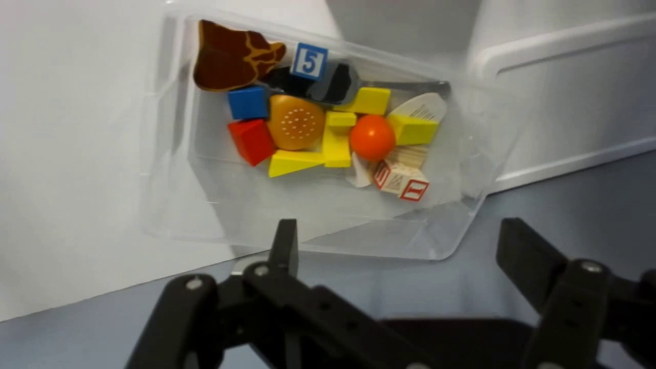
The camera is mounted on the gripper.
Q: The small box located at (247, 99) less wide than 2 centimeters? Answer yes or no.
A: no
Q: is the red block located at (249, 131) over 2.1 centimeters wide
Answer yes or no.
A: yes
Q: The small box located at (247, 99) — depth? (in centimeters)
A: 37.8 centimeters
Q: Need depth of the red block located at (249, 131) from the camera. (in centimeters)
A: 38.6 centimeters
